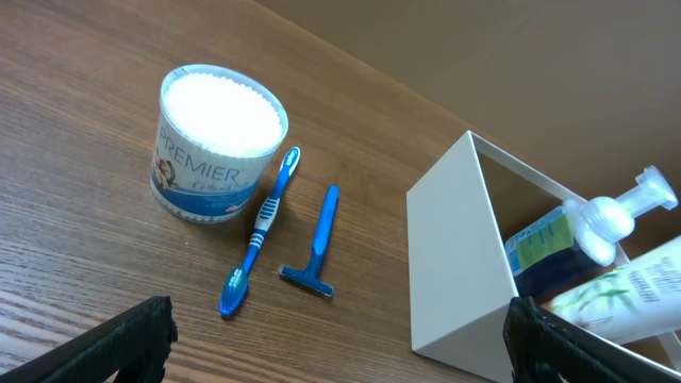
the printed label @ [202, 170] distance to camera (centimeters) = 21.0
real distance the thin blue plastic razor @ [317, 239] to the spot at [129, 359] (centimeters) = 21.2
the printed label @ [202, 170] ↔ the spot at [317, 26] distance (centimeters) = 42.7
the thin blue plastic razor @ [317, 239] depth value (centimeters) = 28.7
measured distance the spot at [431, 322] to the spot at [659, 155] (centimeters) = 72.9
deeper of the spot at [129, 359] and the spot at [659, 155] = spot at [659, 155]
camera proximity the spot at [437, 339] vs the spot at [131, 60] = spot at [437, 339]
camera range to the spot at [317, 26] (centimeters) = 55.0
